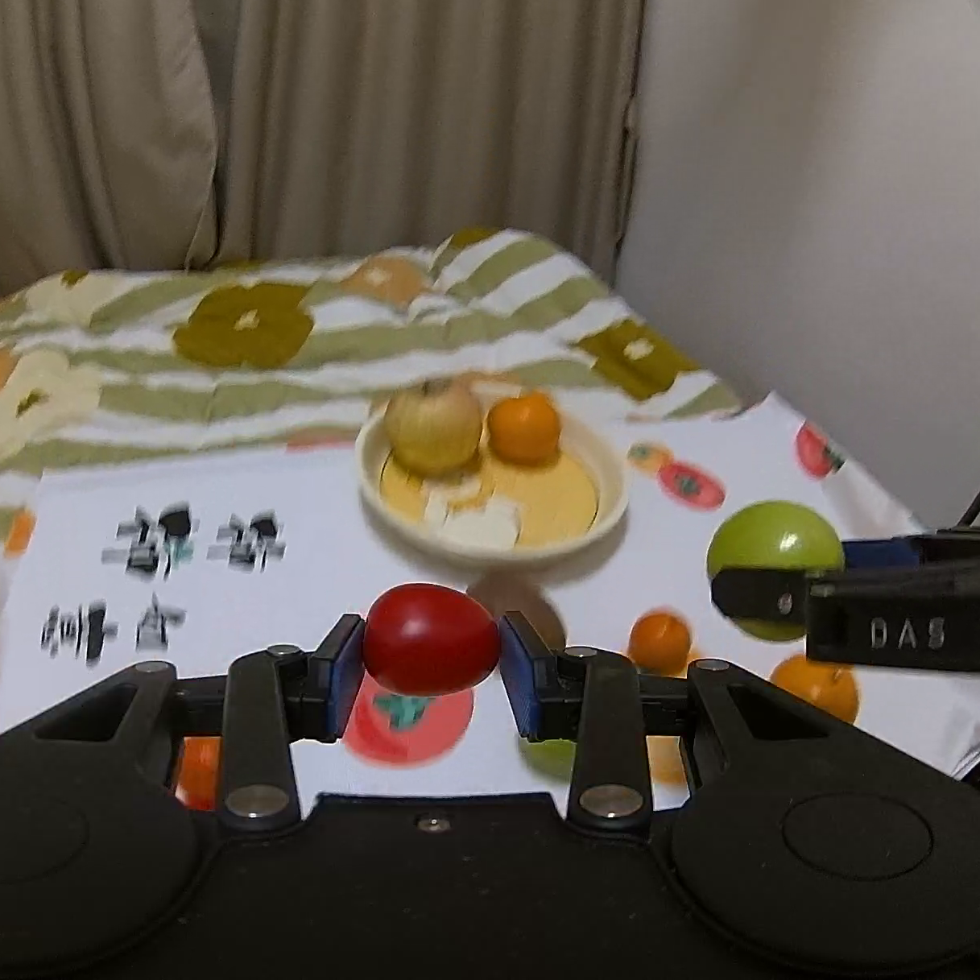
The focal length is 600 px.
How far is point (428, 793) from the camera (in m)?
0.269
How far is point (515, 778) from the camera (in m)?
0.277
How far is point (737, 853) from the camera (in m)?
0.048
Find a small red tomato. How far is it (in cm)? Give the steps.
Location: (431, 639)
Edge pixels: (430, 584), (430, 696)
Span in pixels = 696 − 584 = 112 px
Physical span ≈ 2.7 cm
Distance from the camera = focal length × physical span / span in pixels = 600 × 2.7 / 112 = 14.5 cm
